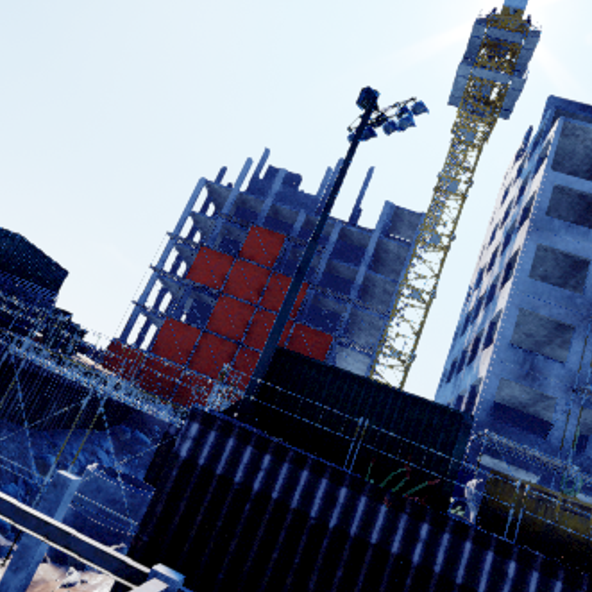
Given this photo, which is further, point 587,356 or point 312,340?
point 312,340

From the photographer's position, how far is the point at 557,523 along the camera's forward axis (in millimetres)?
15383

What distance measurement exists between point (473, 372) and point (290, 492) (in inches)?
903

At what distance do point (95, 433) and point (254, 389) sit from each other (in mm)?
25329

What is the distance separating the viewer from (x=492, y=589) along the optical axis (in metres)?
13.6

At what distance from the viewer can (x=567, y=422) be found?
29.3 m

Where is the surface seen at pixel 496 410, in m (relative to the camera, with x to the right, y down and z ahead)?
(12.68, 7.15, 37.72)

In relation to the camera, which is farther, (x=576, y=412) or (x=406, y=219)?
(x=406, y=219)

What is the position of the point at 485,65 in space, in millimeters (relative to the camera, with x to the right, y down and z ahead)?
(16283, -20036, 48838)

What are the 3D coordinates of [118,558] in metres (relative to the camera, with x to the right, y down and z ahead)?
(-3.62, 5.29, 11.89)

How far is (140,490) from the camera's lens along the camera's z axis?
76.4 feet

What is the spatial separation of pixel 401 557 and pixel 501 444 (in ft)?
53.2

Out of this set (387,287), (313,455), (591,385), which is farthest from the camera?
(387,287)

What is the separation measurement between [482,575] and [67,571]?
14039mm

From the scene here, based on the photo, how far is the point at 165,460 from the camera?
26.5 metres

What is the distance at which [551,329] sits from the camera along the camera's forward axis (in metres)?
34.0

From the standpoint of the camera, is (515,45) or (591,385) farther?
(515,45)

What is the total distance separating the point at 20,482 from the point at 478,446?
22.2 m

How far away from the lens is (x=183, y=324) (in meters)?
55.4

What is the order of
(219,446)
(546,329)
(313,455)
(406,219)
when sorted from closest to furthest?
(219,446) → (313,455) → (546,329) → (406,219)

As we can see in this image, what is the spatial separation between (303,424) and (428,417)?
340 cm

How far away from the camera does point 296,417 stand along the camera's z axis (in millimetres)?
16413

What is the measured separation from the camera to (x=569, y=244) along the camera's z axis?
32.3 meters
